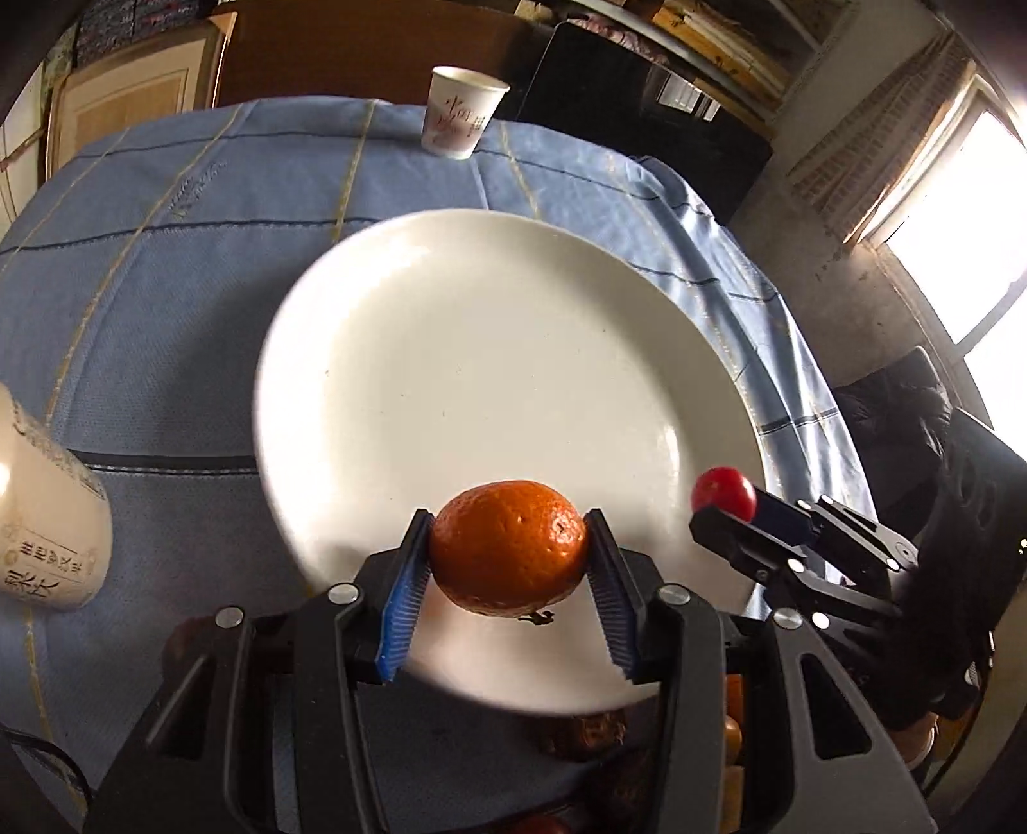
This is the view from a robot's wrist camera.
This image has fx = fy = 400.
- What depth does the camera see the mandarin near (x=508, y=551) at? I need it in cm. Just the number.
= 9.2
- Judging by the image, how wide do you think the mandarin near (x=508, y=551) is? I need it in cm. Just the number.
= 4.2
